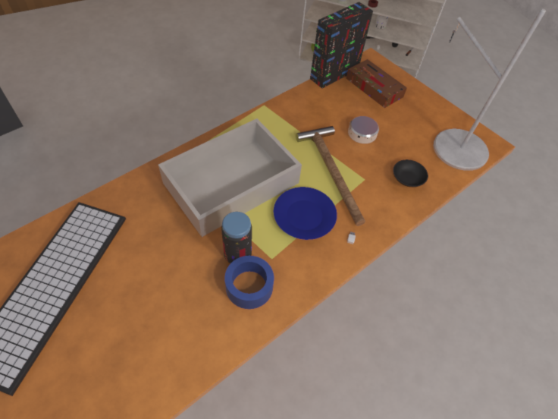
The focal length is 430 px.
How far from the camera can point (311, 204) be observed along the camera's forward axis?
111.0 cm

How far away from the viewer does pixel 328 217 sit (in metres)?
1.082

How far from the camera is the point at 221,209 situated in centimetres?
100.6

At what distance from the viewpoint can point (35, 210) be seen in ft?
6.741

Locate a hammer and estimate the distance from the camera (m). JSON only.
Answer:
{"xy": [333, 168], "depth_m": 1.156}

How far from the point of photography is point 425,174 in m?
1.169

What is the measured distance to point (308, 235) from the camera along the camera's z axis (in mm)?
1046

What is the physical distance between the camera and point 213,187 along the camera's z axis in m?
1.125

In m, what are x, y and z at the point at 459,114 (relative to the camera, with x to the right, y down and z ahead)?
(0.560, -0.292, 1.343)

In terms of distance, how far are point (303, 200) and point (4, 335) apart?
72.9 centimetres

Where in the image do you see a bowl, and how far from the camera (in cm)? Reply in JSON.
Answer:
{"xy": [410, 173], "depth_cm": 119.0}

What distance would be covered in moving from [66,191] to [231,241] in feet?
5.131

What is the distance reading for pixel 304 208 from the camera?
1.102m

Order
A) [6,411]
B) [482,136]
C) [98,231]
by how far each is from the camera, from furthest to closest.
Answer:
[482,136] → [98,231] → [6,411]

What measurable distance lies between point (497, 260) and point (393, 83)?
1.160m

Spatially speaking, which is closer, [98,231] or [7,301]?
[7,301]

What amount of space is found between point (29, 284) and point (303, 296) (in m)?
0.606

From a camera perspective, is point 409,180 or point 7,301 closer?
point 7,301

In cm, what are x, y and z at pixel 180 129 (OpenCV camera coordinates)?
(-55.6, -45.2, 241.6)

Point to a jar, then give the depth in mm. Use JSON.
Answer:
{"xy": [236, 236], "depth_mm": 896}
